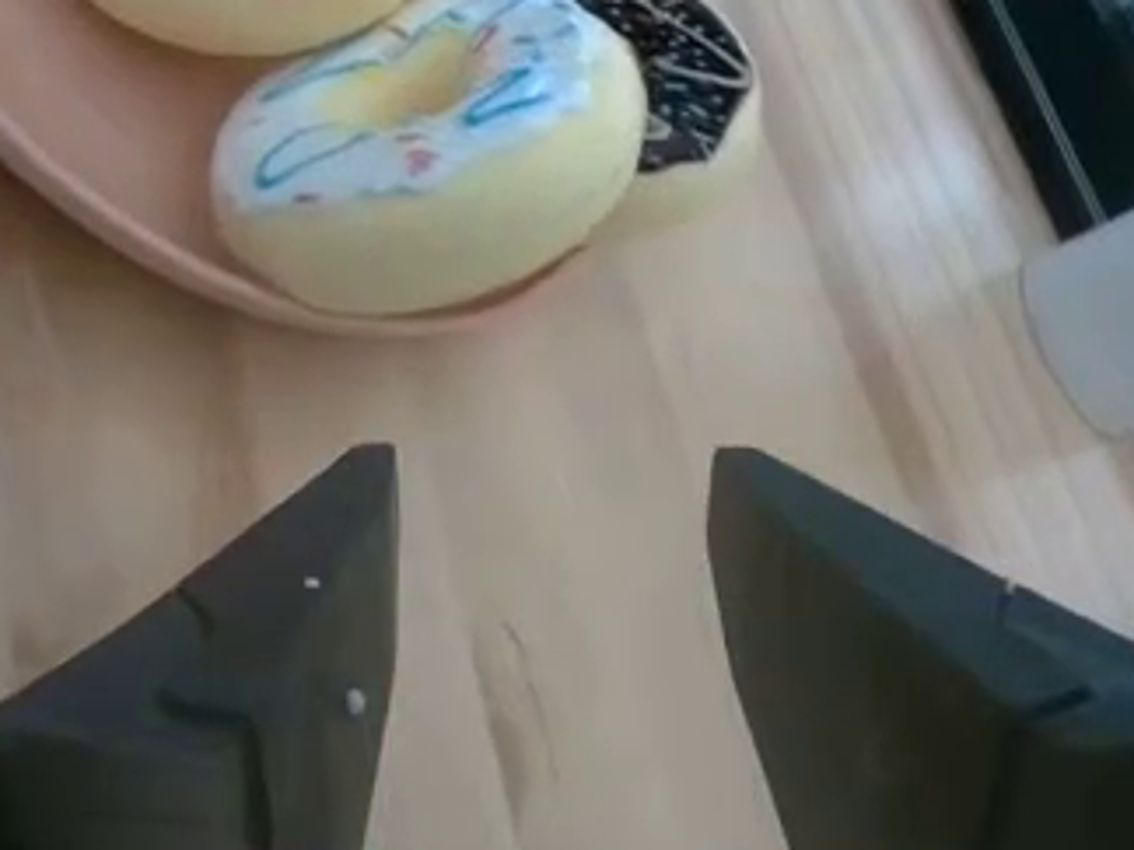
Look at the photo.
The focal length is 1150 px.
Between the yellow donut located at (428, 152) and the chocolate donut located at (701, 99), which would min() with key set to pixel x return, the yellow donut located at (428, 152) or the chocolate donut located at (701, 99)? The yellow donut
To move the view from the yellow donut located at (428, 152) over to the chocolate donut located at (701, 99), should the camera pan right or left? Right
